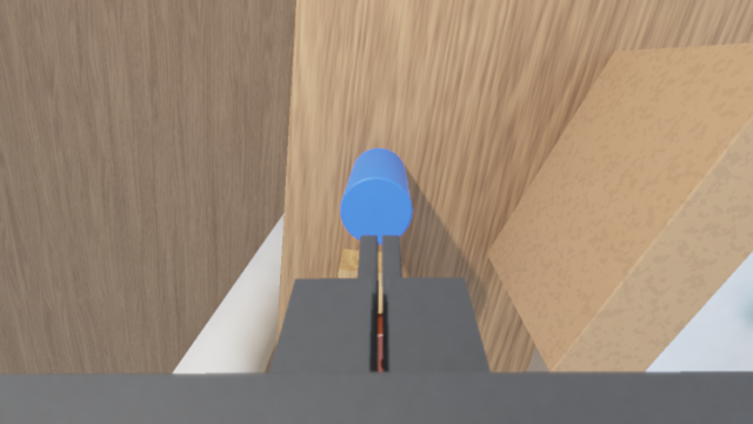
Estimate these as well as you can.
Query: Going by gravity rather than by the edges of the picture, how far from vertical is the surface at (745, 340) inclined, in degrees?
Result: about 90 degrees
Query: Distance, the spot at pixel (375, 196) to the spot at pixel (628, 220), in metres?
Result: about 0.129 meters
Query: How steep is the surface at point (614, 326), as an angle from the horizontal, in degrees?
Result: about 0 degrees
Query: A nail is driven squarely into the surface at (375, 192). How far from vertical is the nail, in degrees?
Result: about 0 degrees
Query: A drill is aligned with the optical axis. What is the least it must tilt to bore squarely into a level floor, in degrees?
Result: about 20 degrees
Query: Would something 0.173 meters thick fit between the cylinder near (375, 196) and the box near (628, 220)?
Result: no
